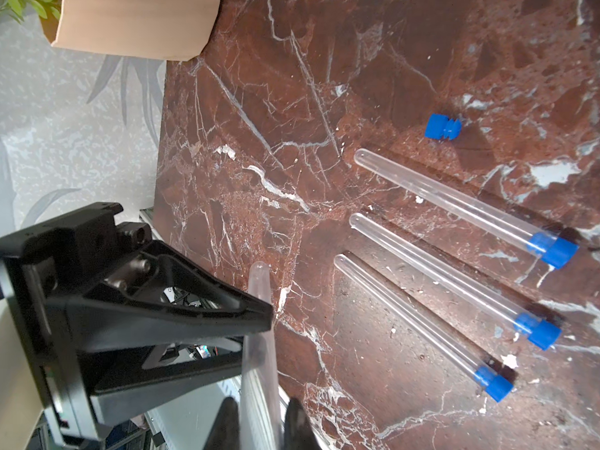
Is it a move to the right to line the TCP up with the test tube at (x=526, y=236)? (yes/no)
Yes.
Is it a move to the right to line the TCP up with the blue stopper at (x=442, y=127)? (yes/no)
Yes.
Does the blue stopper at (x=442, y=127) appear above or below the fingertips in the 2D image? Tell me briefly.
The blue stopper at (x=442, y=127) appears above the fingertips in the 2D image.
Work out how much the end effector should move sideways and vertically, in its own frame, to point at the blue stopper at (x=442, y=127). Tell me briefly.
Move 13.1 centimeters to the right and 6.4 centimeters up.
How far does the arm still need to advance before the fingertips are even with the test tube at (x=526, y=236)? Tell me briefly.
11.0 centimeters in the pointing direction.
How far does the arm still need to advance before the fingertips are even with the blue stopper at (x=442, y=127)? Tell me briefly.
It's 16.2 centimeters.
